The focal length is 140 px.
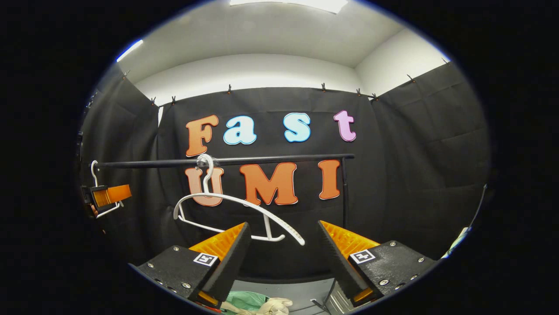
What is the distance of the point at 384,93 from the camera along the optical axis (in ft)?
3.000

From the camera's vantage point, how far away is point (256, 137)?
3.182ft

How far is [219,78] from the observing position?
1104mm

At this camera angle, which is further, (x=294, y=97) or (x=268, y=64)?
(x=268, y=64)

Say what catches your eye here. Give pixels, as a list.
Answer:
- broadside hanger [236, 214]

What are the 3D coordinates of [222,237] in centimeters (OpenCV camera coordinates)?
(-5.8, 8.8, 11.3)

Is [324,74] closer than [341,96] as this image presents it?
No

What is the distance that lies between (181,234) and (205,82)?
1.637 meters

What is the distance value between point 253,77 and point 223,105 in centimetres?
56.7

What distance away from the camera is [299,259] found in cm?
87.8

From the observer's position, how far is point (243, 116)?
98.1 cm

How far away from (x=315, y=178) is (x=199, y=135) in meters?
0.937

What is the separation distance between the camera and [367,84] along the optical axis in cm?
148.3

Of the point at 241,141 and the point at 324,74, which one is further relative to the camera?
the point at 324,74

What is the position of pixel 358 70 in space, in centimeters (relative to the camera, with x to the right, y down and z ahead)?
(129.7, -170.4, 156.3)

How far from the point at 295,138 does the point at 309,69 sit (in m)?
1.188

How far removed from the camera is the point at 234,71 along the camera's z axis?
1146 millimetres

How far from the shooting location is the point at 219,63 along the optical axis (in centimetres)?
111.9
